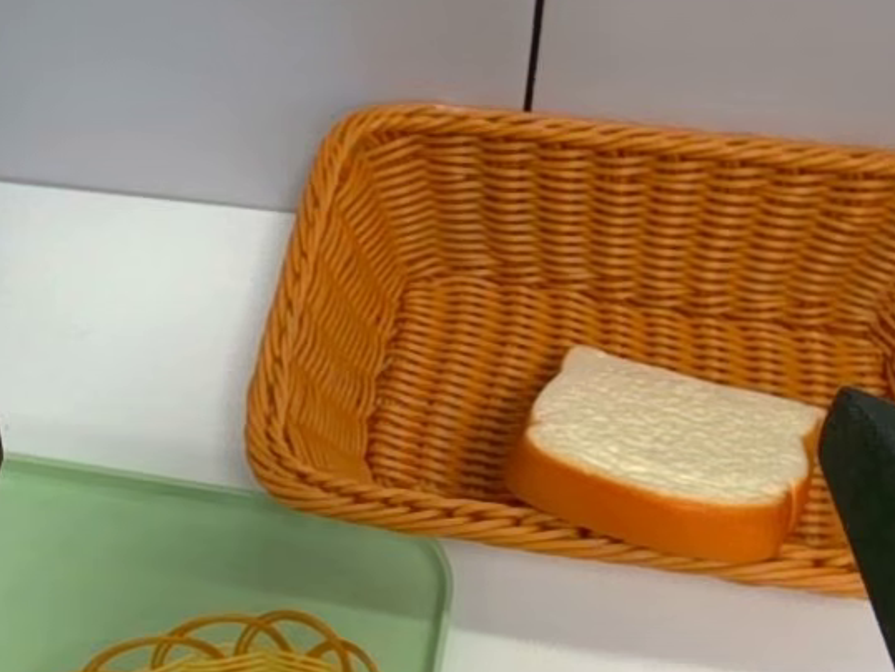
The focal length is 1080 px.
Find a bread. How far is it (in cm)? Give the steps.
Position in the image: (671, 449)
Opposite edges: (526, 424), (807, 497)
Size in pixels = √((807 − 526)² + (497 − 424)²) = 290 px
Physical size ≈ 10.0 cm
Depth = focal length × physical size / size in pixels = 1080 × 10.0 / 290 = 37.2 cm
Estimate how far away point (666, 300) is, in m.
0.51
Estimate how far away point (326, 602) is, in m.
0.47
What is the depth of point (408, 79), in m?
0.47
